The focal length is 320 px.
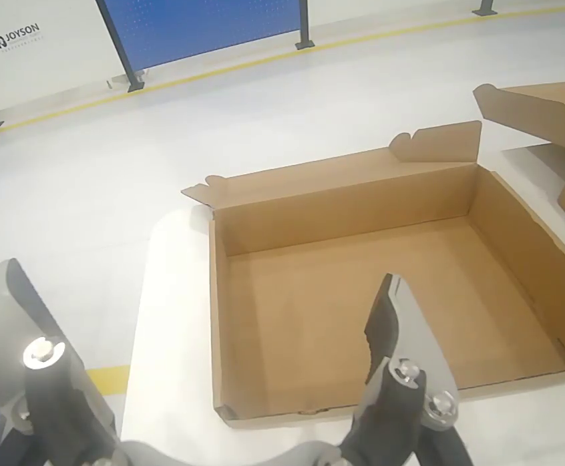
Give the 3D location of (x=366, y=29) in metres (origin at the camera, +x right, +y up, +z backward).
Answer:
(0.698, 1.713, -2.933)

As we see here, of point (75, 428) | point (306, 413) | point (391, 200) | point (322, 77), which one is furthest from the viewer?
point (322, 77)

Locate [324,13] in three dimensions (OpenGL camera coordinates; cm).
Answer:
(32.8, 176.2, -274.1)

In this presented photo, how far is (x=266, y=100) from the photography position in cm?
231.5

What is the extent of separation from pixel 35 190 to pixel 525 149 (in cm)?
241.4

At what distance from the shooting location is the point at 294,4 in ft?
8.630

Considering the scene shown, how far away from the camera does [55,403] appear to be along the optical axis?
5.8 cm

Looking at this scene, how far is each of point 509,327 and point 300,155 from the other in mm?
1594

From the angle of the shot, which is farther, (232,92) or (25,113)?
(25,113)

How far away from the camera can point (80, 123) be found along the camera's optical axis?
8.136 ft

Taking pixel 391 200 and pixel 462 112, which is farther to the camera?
pixel 462 112

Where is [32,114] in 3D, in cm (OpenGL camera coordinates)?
(-238.7, 116.8, -276.1)

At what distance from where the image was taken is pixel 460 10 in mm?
2955

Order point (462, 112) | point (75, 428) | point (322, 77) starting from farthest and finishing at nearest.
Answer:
1. point (322, 77)
2. point (462, 112)
3. point (75, 428)

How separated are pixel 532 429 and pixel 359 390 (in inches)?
5.42

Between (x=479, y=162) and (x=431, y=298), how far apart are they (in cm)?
25.7

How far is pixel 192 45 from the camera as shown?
8.889ft

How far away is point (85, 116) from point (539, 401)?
10.416 feet

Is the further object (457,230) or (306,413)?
(457,230)

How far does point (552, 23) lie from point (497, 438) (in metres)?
3.640

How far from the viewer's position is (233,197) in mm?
428

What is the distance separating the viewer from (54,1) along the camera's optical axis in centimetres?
220.7

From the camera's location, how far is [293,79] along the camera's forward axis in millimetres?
2483
